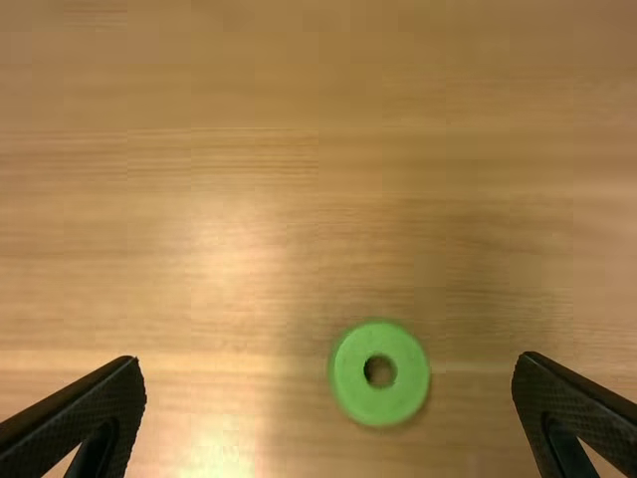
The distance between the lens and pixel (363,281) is 23.1 cm.
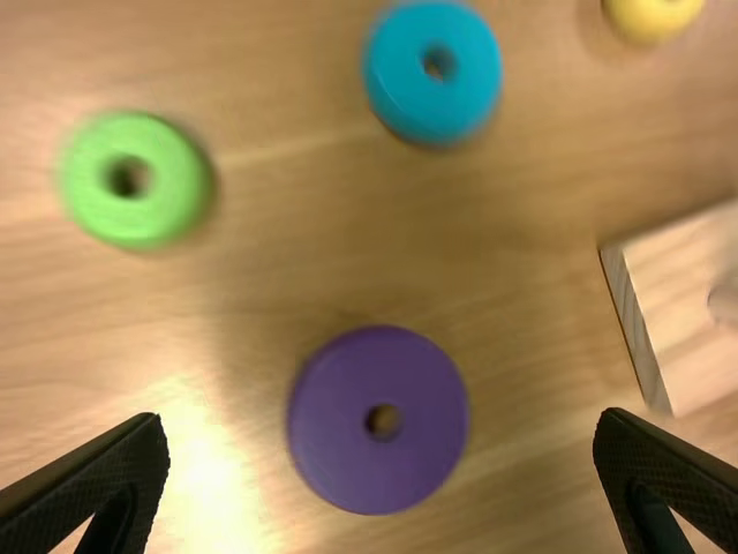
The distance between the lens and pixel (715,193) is 24.1 cm.
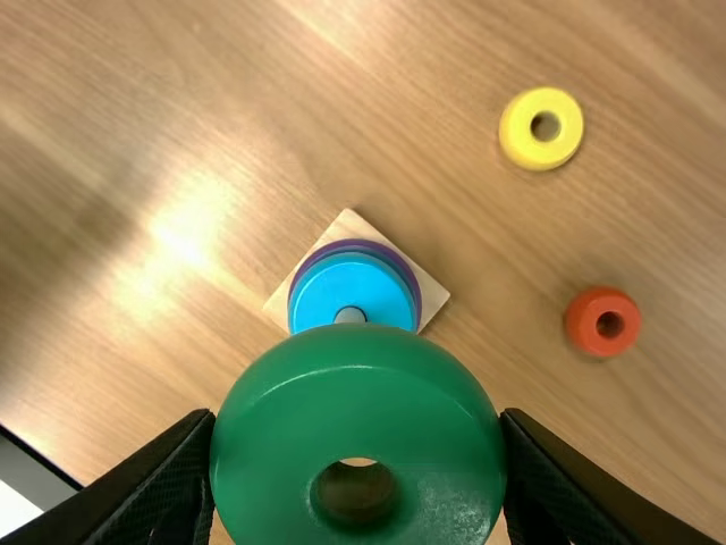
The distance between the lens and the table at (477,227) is 28.2 cm.
